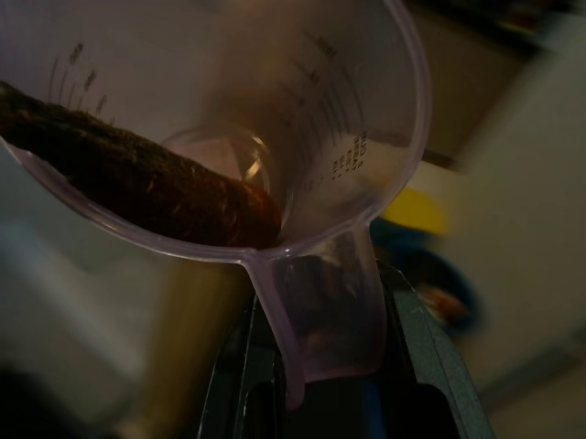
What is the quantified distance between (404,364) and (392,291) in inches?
0.60

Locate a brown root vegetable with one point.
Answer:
(137, 187)

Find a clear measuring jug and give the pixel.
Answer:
[221,118]

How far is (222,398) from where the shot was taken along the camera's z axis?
0.065m

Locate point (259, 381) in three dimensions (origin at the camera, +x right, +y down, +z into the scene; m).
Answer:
(-0.006, 0.030, 0.067)

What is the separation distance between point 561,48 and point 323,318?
1.054 m

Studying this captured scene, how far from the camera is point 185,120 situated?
15.7 cm

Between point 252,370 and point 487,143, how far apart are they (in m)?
0.995

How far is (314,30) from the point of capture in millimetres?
123

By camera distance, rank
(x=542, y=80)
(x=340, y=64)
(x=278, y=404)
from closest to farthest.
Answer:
(x=278, y=404), (x=340, y=64), (x=542, y=80)

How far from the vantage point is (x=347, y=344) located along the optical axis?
79mm

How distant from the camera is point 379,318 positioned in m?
0.078

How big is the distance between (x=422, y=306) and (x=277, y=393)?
1.33 inches

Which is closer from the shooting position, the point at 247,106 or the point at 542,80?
the point at 247,106

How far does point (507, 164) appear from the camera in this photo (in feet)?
2.936

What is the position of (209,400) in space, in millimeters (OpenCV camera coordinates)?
(-15, 33, 65)

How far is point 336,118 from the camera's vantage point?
0.130 m

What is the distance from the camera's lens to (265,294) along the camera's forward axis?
73 millimetres
